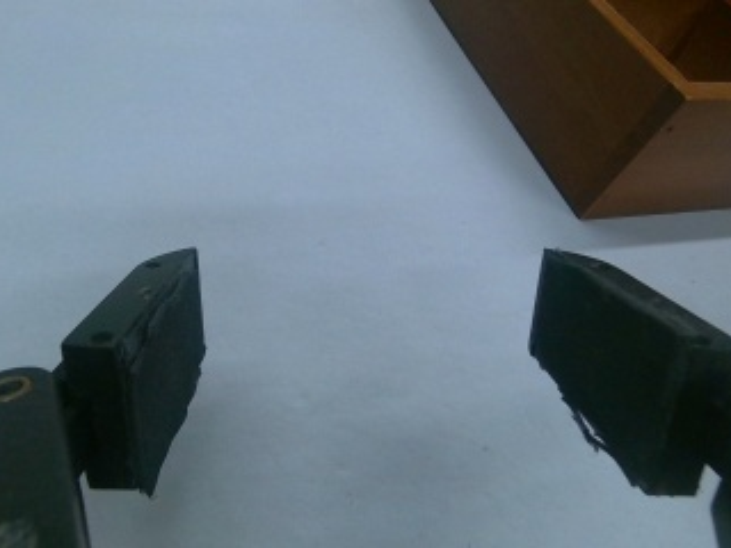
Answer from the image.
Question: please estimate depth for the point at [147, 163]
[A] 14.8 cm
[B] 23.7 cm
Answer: [A] 14.8 cm

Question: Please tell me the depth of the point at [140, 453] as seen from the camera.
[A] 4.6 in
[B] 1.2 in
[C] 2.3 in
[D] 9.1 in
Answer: [C] 2.3 in

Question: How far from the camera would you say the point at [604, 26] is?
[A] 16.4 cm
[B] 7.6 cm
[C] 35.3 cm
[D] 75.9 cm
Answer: [A] 16.4 cm

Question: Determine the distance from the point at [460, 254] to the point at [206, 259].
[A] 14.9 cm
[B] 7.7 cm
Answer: [B] 7.7 cm

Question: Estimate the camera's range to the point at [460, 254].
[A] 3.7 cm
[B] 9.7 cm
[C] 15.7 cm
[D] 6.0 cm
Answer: [C] 15.7 cm

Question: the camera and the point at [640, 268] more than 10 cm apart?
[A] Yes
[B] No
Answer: [A] Yes

